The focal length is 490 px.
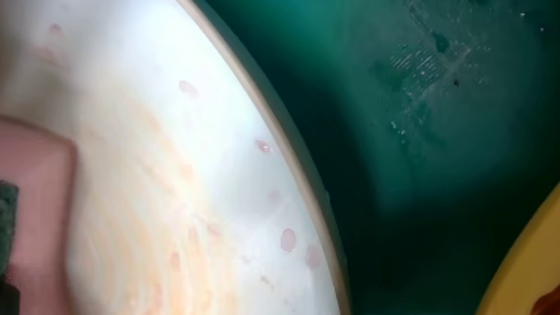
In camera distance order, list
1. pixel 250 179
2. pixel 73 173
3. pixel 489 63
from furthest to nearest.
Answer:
pixel 73 173
pixel 250 179
pixel 489 63

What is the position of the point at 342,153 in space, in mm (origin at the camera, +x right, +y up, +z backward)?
(13, 1, -95)

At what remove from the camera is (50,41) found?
0.115 metres

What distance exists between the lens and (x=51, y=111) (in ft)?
0.398

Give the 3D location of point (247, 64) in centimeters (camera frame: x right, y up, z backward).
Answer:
(-0.6, 1.8, -9.6)

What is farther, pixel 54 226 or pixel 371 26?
pixel 54 226

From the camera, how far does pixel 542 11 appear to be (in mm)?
72

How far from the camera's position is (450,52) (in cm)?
8.0

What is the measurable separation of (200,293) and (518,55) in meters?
0.088

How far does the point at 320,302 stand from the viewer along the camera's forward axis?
0.105m

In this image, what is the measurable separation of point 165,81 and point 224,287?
0.160ft

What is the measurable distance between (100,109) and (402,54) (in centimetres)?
6.8

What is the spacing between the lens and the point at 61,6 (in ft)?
0.361

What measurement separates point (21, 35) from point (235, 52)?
54mm

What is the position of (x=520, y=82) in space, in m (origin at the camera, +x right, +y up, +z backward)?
(0.040, 0.013, -0.076)

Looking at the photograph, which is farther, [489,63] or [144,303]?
[144,303]

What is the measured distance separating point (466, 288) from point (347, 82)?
47mm

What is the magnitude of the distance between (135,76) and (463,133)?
2.69 inches

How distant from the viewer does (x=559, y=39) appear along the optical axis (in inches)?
2.84

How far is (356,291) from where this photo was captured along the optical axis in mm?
103

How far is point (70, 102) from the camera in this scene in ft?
0.386

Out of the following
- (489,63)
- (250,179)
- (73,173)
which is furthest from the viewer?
(73,173)

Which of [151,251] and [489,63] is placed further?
[151,251]
